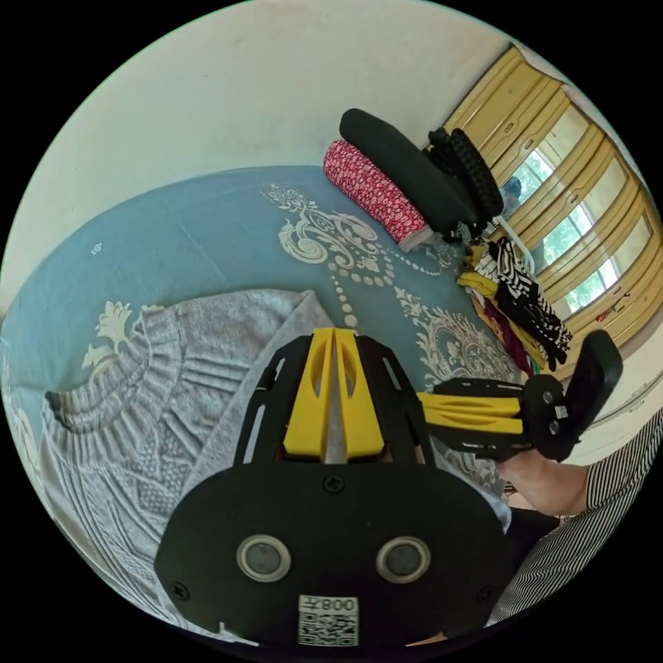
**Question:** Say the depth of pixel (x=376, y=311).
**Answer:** I'd say 329 millimeters.

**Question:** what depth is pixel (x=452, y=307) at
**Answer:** About 457 millimeters from the camera.

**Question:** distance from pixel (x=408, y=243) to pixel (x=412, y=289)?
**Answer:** About 136 millimeters.

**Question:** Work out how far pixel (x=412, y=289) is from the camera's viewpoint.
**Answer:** 410 millimeters from the camera.

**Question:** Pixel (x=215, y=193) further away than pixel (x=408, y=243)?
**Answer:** no

